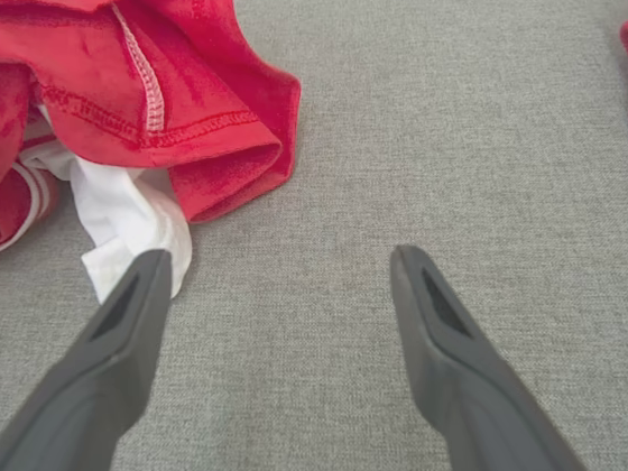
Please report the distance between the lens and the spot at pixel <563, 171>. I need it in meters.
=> I'd estimate 0.224 m.
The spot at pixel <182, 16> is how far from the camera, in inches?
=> 7.8 in.
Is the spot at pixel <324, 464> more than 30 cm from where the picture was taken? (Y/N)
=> N
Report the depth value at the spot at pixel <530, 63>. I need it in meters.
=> Somewhere near 0.272 m.
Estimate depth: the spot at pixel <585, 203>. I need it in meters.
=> The spot at pixel <585, 203> sits about 0.213 m away.
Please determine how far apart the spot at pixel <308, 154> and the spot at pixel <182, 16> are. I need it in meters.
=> It comes to 0.077 m.
